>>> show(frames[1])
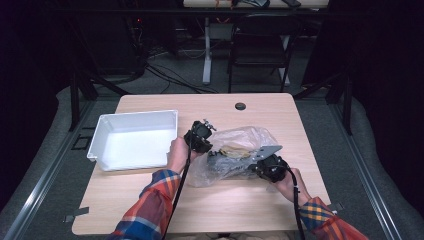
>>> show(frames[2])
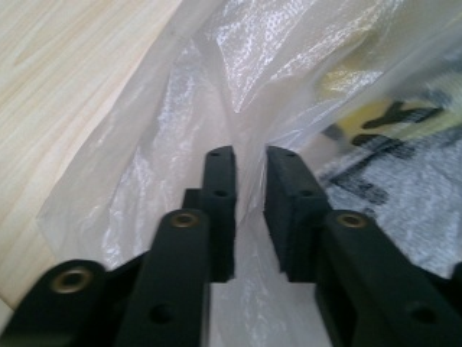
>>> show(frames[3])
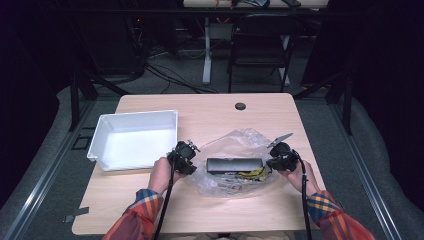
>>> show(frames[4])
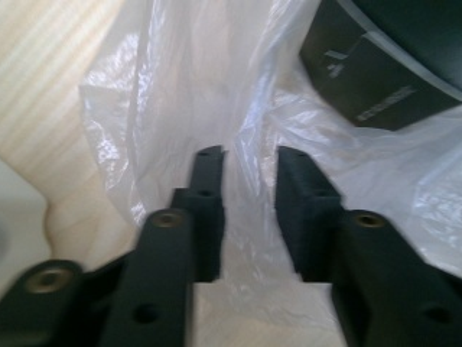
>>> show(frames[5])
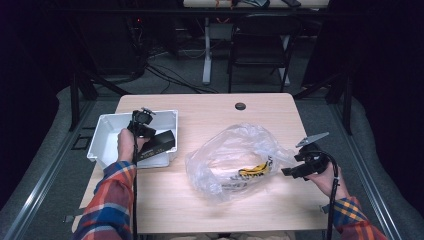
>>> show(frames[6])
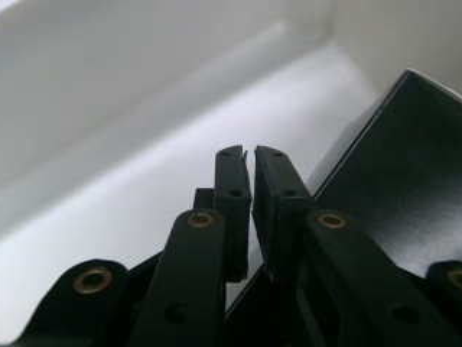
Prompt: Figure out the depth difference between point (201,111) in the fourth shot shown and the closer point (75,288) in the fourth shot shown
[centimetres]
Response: 6.9cm

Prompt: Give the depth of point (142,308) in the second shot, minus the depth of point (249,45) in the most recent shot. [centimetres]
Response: -11.7cm

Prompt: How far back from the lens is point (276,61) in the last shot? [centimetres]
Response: 16.7cm

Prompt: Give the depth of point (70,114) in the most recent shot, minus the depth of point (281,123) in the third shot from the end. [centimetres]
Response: 2.5cm

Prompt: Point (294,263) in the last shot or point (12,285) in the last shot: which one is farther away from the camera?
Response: point (12,285) in the last shot

